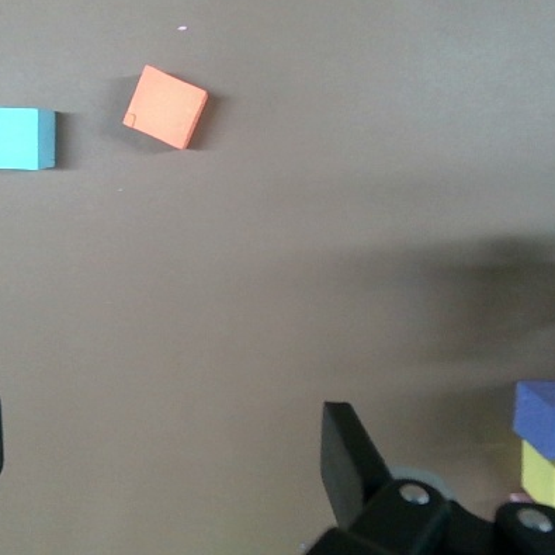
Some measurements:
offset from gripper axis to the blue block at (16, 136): 16 centimetres to the left, 11 centimetres up
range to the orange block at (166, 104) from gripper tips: 39 centimetres
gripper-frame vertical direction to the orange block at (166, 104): up
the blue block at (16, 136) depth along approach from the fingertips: 37 centimetres
